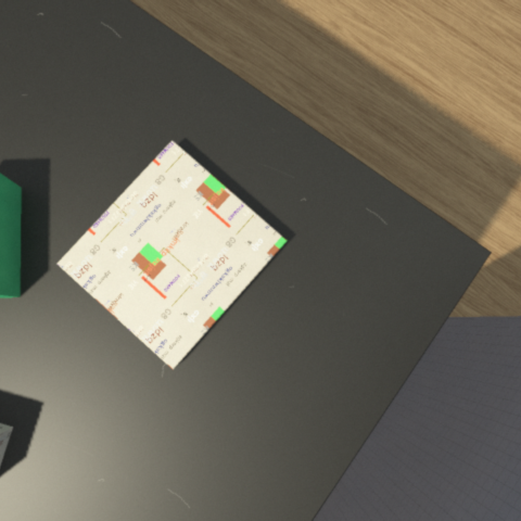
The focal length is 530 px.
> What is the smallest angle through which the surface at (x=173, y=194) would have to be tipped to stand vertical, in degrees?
90
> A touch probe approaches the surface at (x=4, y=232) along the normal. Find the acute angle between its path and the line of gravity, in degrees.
90
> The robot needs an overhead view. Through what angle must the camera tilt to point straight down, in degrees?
8
